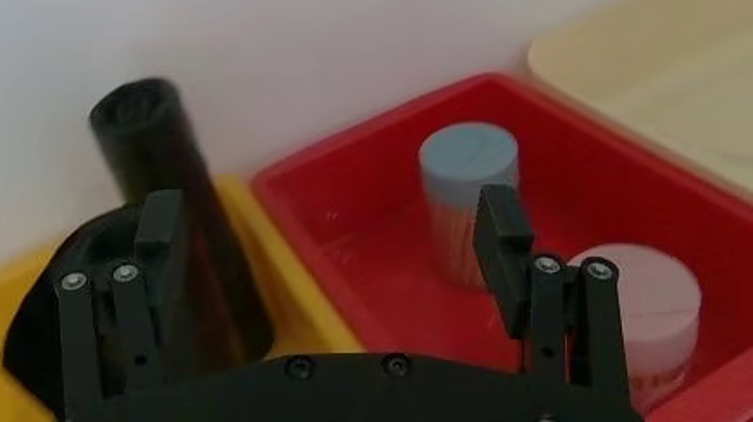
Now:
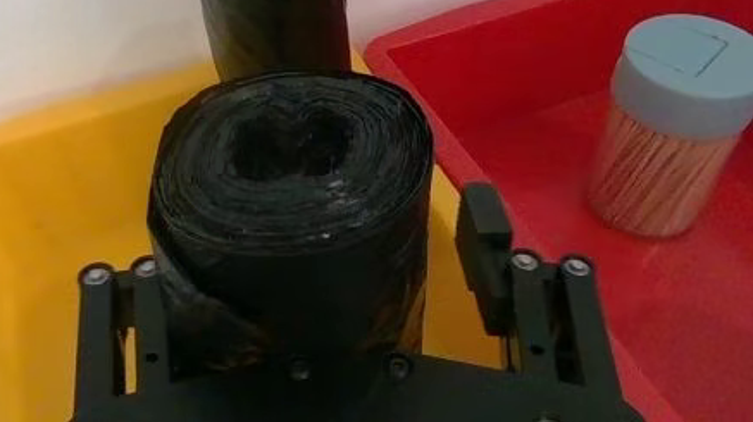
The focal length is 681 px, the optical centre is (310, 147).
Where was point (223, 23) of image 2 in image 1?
[122, 181]
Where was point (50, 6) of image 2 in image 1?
[18, 186]
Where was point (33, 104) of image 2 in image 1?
[12, 257]
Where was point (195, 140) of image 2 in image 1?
[82, 245]
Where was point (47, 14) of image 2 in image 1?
[16, 192]
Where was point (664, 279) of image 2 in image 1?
[496, 318]
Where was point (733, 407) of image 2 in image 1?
hidden
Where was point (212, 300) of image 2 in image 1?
on the gripper
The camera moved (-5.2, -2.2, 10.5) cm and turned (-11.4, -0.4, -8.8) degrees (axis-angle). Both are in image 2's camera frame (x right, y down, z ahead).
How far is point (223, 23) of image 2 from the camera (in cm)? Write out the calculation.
In image 1: (122, 181)
Lens distortion: small
Without the rotation = (122, 181) rotated by (11.4, 0.4, 8.8) degrees = (132, 16)
Shift in x = 132 - 223 = -91 px
Pixels from centre = 132 - 310 = -178 px
Depth = (focal length * move right - pixels from centre * move ahead) / shift = (681 * (-5.2) - (-178) * 10.5) / (-91) = (-3541.2 - (-1869)) / (-91) = -1672.2 / (-91) = 18.4 cm
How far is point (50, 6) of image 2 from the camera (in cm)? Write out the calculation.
In image 1: (18, 186)
Lens distortion: small
Without the rotation = (18, 186) rotated by (11.4, 0.4, 8.8) degrees = (27, 5)
Shift in x = 27 - 50 = -23 px
Pixels from centre = 27 - 310 = -283 px
Depth = (focal length * move right - pixels from centre * move ahead) / shift = (681 * (-5.2) - (-283) * 10.5) / (-23) = (-3541.2 - (-2971.5)) / (-23) = -569.7 / (-23) = 24.8 cm
